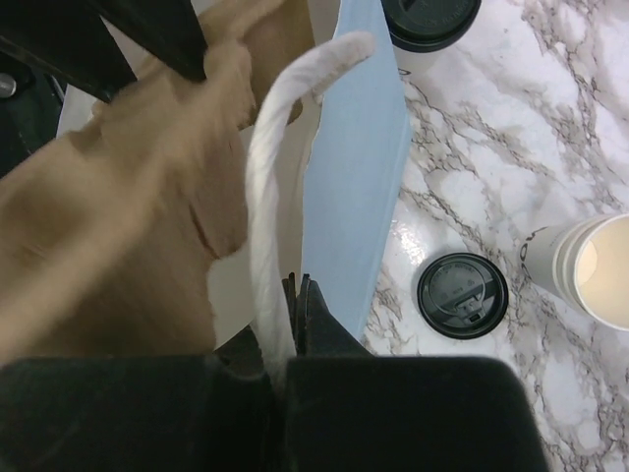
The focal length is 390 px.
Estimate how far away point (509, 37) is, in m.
0.412
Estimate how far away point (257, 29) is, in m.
0.122
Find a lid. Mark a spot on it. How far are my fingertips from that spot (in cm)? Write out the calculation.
Where the fingertips would meet: at (301, 289), depth ~ 14.9 cm
Lid: at (462, 287), depth ~ 42.0 cm
Ahead = object depth - fingertip depth = 42.0 - 14.9 = 27.1 cm
Right of the fingertips ~ 16.4 cm
Down from the fingertips ~ 3.4 cm
Total distance = sqrt(ahead**2 + right**2 + down**2) = sqrt(27.1**2 + 16.4**2 + 3.4**2) = 31.9 cm
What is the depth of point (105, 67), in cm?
13.2
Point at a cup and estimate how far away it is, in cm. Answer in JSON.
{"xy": [577, 261], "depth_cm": 28.3}
